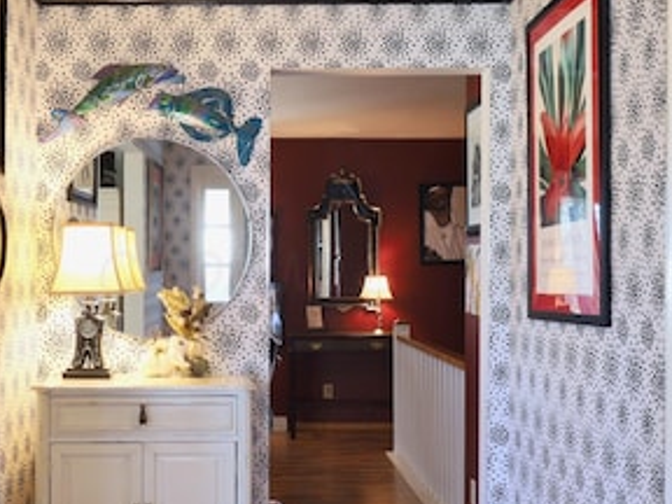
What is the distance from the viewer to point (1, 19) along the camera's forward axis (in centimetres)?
296

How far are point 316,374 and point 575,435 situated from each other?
5135mm

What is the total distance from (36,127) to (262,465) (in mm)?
1680

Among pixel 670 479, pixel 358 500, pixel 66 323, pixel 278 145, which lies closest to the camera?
pixel 670 479

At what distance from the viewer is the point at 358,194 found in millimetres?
8065

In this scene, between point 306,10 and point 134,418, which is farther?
point 306,10

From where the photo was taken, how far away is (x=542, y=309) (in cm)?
323

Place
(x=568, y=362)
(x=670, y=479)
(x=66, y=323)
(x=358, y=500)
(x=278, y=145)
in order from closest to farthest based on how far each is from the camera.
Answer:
(x=670, y=479), (x=568, y=362), (x=66, y=323), (x=358, y=500), (x=278, y=145)

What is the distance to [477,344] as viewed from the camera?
163 inches

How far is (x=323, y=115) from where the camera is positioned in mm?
7042

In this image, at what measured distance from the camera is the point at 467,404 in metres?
4.29

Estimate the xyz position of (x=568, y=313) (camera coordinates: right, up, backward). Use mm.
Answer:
(740, -201, -2964)

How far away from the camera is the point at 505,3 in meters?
3.80

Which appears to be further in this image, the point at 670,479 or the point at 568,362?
the point at 568,362

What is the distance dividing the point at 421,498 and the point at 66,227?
10.4 feet

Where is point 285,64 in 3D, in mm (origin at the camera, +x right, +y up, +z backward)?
(-213, 775, -3705)

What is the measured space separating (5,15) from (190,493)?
5.92 ft

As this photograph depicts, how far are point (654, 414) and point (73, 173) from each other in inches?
94.1

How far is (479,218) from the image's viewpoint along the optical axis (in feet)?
13.2

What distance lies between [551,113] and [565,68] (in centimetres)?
18

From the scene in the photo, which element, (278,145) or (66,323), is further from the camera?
(278,145)

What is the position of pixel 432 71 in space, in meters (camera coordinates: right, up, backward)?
(0.40, 0.76, -3.83)

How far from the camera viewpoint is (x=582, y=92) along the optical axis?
2.88 metres
